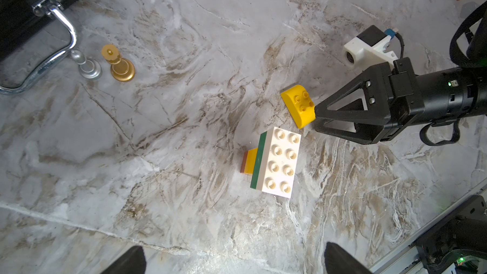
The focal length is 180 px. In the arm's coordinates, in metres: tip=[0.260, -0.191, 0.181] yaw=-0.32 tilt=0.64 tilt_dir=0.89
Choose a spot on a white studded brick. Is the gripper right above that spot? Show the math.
White studded brick: at (277, 164)
Going straight down, the gripper lands at: (204, 204)
Gap right in the picture ≈ 0.061 m
Gap up in the picture ≈ 0.048 m
Picture right, in the arm's axes = (cos(yaw), sin(yaw)) = (cos(-0.32), sin(-0.32)) = (0.949, -0.315)
Picture up, in the arm's axes = (-sin(yaw), cos(yaw)) = (0.315, 0.949)
Move = gap right * picture right + gap up * picture up = 0.061 * (0.949, -0.315) + 0.048 * (0.315, 0.949) = (0.073, 0.026) m
New position = tip + move = (0.260, -0.191) + (0.073, 0.026) = (0.333, -0.165) m
Length of the move = sqrt(0.073^2 + 0.026^2) = 0.077 m
Lined up (within 0.02 m)? 0.077 >= 0.02, so no
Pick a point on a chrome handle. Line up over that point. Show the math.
Chrome handle: at (73, 34)
Going straight down, the gripper lands at: (204, 204)
Gap right in the picture ≈ -0.167 m
Gap up in the picture ≈ 0.202 m
Picture right, in the arm's axes = (cos(yaw), sin(yaw)) = (cos(-0.32), sin(-0.32)) = (0.949, -0.315)
Picture up, in the arm's axes = (-sin(yaw), cos(yaw)) = (0.315, 0.949)
Move = gap right * picture right + gap up * picture up = -0.167 * (0.949, -0.315) + 0.202 * (0.315, 0.949) = (-0.095, 0.244) m
New position = tip + move = (0.260, -0.191) + (-0.095, 0.244) = (0.165, 0.053) m
Length of the move = sqrt((-0.095)^2 + 0.244^2) = 0.262 m
Lined up before moving (within 0.02 m)? 0.262 >= 0.02, so no
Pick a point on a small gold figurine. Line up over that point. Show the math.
Small gold figurine: at (120, 63)
Going straight down, the gripper lands at: (204, 204)
Gap right in the picture ≈ -0.109 m
Gap up in the picture ≈ 0.166 m
Picture right, in the arm's axes = (cos(yaw), sin(yaw)) = (cos(-0.32), sin(-0.32)) = (0.949, -0.315)
Picture up, in the arm's axes = (-sin(yaw), cos(yaw)) = (0.315, 0.949)
Move = gap right * picture right + gap up * picture up = -0.109 * (0.949, -0.315) + 0.166 * (0.315, 0.949) = (-0.051, 0.192) m
New position = tip + move = (0.260, -0.191) + (-0.051, 0.192) = (0.209, 0.001) m
Length of the move = sqrt((-0.051)^2 + 0.192^2) = 0.199 m
Lined up before moving (within 0.02 m)? 0.199 >= 0.02, so no
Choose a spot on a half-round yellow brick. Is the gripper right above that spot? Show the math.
Half-round yellow brick: at (298, 105)
Going straight down, the gripper lands at: (204, 204)
Gap right in the picture ≈ 0.141 m
Gap up in the picture ≈ 0.140 m
Picture right, in the arm's axes = (cos(yaw), sin(yaw)) = (cos(-0.32), sin(-0.32)) = (0.949, -0.315)
Picture up, in the arm's axes = (-sin(yaw), cos(yaw)) = (0.315, 0.949)
Move = gap right * picture right + gap up * picture up = 0.141 * (0.949, -0.315) + 0.140 * (0.315, 0.949) = (0.178, 0.088) m
New position = tip + move = (0.260, -0.191) + (0.178, 0.088) = (0.438, -0.103) m
Length of the move = sqrt(0.178^2 + 0.088^2) = 0.199 m
Lined up (within 0.02 m)? 0.199 >= 0.02, so no
